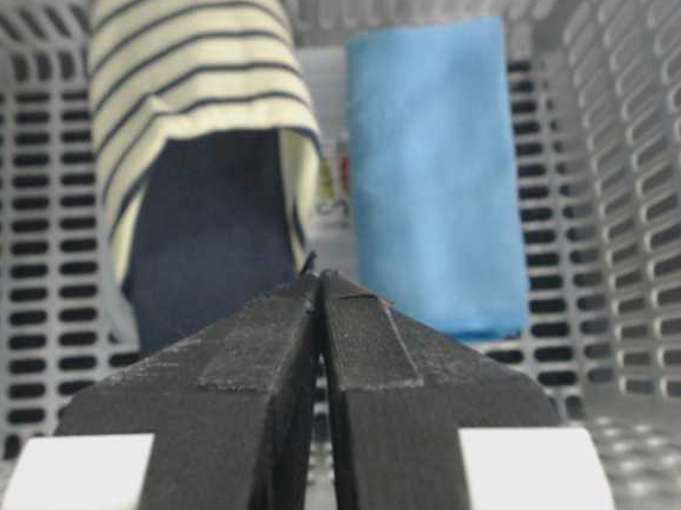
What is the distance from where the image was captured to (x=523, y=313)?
1.111 feet

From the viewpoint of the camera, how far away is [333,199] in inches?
15.40

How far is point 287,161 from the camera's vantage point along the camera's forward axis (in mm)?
375

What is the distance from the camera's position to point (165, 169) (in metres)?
0.371

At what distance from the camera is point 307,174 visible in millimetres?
363
